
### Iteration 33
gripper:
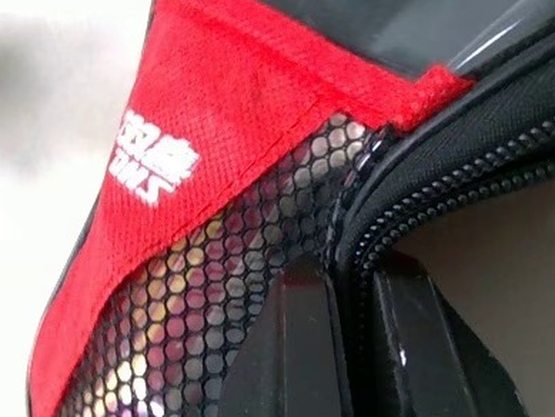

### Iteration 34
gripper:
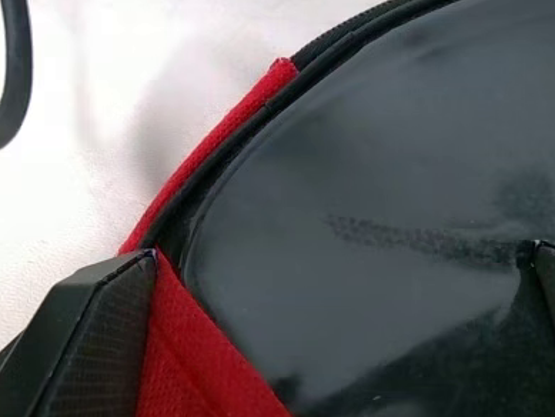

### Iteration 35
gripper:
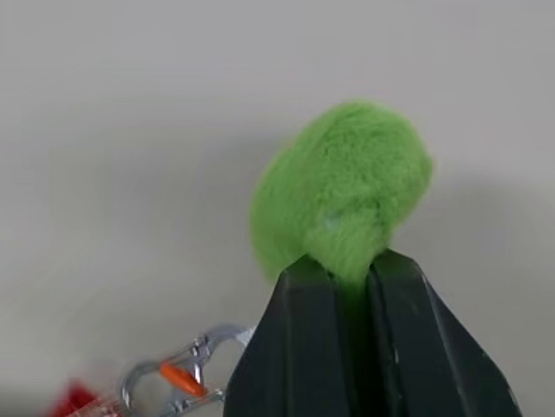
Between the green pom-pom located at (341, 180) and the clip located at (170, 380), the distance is 3.5 inches.
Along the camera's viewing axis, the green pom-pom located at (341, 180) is 3.6 inches out.
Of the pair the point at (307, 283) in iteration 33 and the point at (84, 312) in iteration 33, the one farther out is the point at (84, 312) in iteration 33.
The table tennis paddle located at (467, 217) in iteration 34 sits 4.1 inches from the camera.
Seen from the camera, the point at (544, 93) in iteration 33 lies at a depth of 2.7 inches.
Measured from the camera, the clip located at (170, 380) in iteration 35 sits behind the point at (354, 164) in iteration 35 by 2.3 inches.
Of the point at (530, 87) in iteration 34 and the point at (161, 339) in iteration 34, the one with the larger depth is the point at (530, 87) in iteration 34.
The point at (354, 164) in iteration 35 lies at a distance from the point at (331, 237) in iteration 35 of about 0.6 inches.
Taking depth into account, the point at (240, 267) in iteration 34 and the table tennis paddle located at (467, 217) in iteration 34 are 1.7 inches apart.
